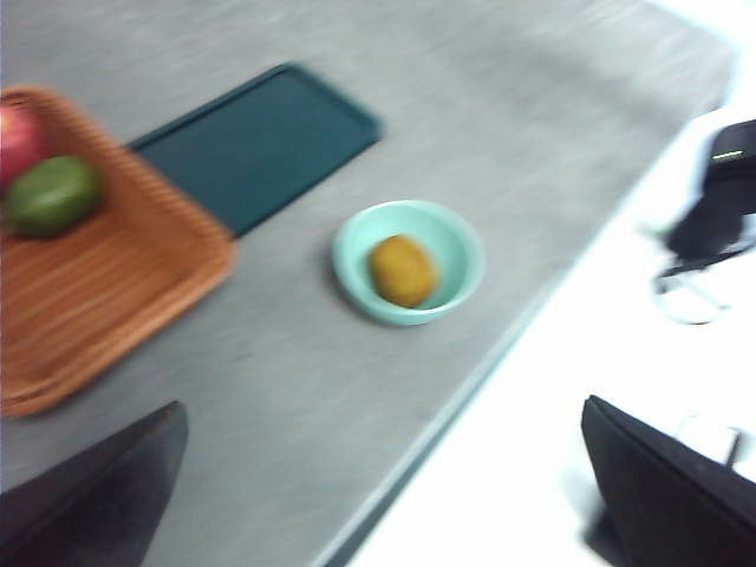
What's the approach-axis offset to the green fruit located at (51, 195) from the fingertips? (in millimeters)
326 mm
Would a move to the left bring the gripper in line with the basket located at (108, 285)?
yes
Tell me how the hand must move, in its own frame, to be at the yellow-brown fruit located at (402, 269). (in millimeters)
right by 12 mm, down by 77 mm, forward by 326 mm
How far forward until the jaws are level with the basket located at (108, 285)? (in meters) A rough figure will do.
0.31 m
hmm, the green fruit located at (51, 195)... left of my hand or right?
left
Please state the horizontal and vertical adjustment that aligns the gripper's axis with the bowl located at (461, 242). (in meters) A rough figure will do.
right by 0.07 m, down by 0.07 m
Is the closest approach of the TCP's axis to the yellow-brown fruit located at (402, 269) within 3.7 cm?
no
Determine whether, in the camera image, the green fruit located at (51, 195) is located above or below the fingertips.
above
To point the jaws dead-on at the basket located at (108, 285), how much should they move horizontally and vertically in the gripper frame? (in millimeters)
left by 232 mm, down by 86 mm
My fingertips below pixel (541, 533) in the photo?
no
